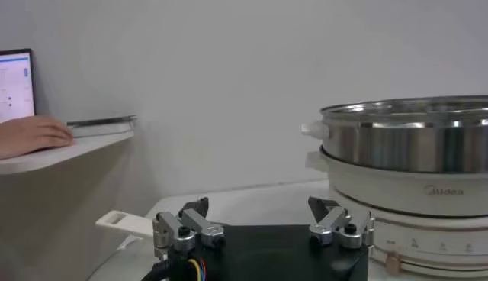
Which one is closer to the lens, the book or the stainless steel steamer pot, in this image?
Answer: The stainless steel steamer pot.
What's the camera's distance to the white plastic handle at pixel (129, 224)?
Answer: 0.404 m.
